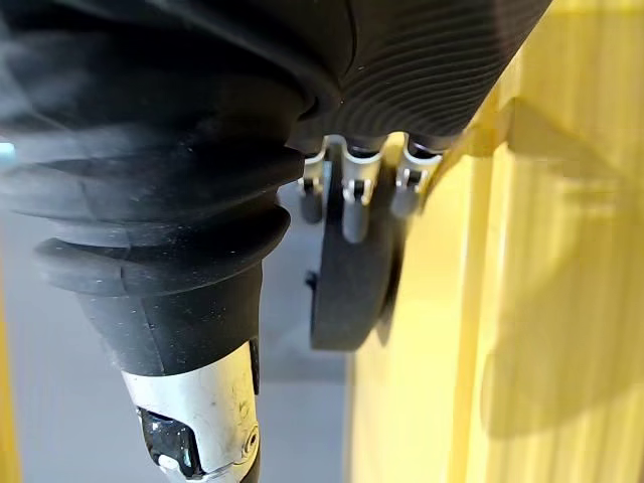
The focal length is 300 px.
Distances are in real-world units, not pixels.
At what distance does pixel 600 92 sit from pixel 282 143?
0.163 metres

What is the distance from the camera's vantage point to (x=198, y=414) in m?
0.090

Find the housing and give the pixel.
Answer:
(348, 293)

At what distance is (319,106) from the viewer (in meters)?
0.070

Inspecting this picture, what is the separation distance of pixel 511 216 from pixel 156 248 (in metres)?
0.154

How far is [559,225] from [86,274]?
186 millimetres

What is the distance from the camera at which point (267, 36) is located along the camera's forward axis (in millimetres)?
48

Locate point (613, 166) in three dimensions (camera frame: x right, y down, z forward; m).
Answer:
(0.140, -0.040, 0.139)

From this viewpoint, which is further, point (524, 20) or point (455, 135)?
point (455, 135)

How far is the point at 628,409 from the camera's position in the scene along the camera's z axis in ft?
0.463

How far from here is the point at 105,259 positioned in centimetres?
6.4

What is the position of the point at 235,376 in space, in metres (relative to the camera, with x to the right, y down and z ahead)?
(-0.024, 0.039, 0.094)

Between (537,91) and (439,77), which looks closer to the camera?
(439,77)

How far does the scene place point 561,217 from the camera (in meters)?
0.145

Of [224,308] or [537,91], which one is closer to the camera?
[224,308]

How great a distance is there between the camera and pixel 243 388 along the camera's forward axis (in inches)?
3.83

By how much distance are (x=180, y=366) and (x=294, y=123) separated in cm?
7.1

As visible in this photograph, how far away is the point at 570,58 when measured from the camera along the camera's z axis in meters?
0.139
